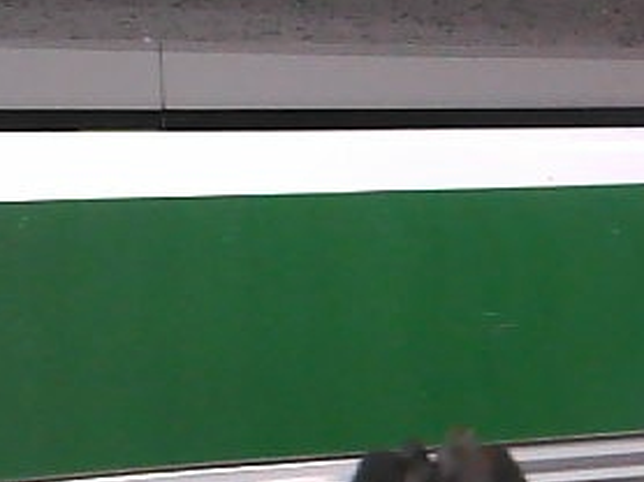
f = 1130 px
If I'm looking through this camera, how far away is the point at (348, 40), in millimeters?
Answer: roughly 631 mm
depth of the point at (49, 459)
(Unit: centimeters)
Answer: roughly 37.4 cm
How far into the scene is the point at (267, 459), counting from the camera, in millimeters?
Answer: roughly 377 mm
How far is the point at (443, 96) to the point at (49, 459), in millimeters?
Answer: roughly 369 mm
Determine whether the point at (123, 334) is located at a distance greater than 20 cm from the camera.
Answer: yes
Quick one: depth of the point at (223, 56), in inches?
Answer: roughly 25.3 in
